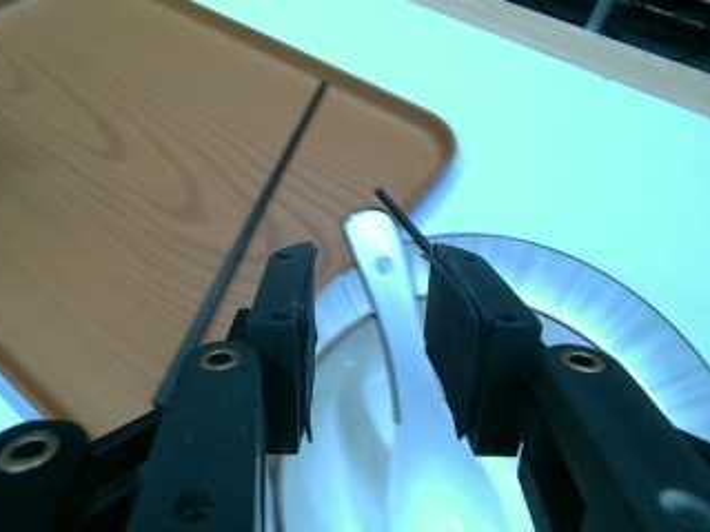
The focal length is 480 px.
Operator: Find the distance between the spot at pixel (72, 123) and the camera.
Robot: 0.30 metres
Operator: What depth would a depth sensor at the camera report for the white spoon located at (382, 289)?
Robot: 0.15 metres
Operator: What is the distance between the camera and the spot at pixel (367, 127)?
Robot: 0.31 metres
